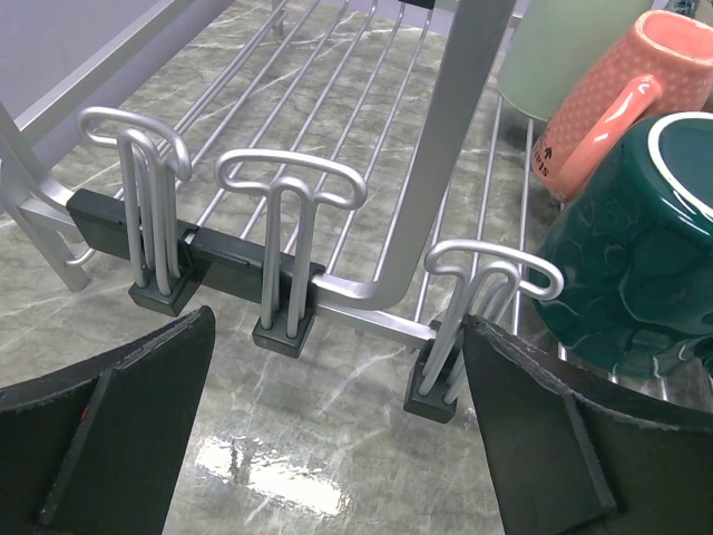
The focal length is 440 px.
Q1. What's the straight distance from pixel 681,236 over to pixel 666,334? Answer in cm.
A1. Roughly 5 cm in a straight line.

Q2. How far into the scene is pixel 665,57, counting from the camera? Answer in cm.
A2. The camera is 20 cm from pixel 665,57.

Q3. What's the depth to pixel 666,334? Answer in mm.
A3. 179 mm.

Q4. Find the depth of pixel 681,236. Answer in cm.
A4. Estimated at 15 cm.

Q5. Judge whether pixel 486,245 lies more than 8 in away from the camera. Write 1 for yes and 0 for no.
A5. 0

